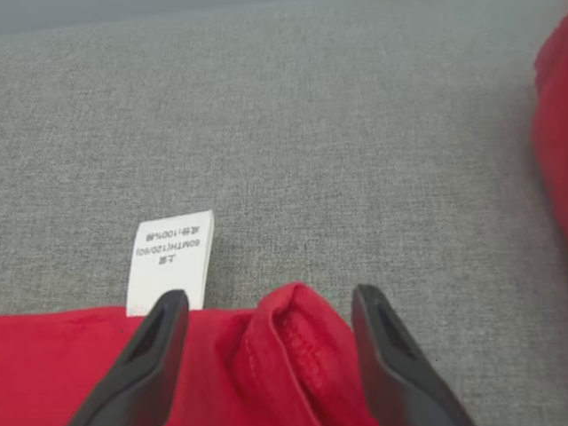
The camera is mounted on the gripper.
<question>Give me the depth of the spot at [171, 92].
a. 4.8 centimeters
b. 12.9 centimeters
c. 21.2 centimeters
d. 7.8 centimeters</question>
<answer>c</answer>
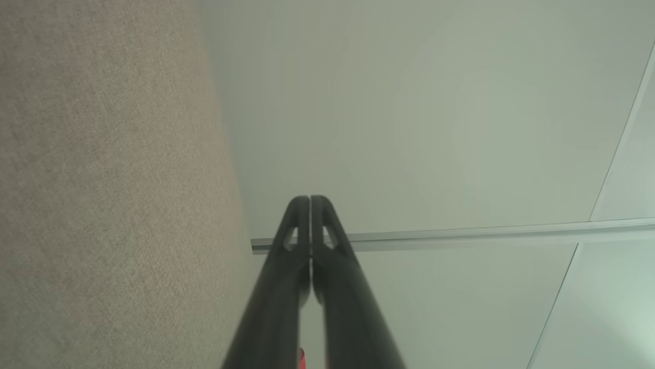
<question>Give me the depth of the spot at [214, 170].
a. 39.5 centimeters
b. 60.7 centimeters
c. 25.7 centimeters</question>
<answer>a</answer>
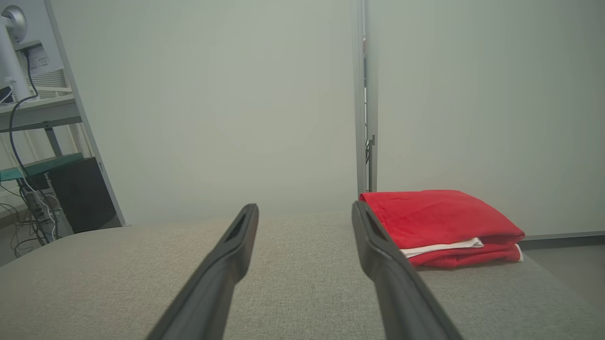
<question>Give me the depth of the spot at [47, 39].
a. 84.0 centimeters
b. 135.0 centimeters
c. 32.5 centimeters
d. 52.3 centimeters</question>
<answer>a</answer>
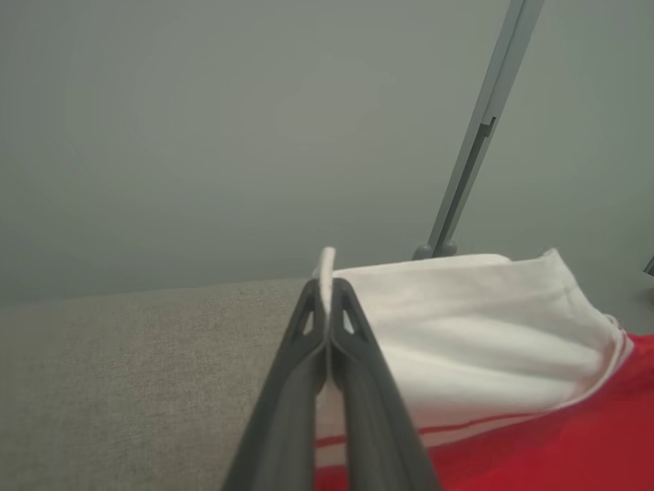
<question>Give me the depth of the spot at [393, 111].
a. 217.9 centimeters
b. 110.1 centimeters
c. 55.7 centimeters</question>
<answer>c</answer>
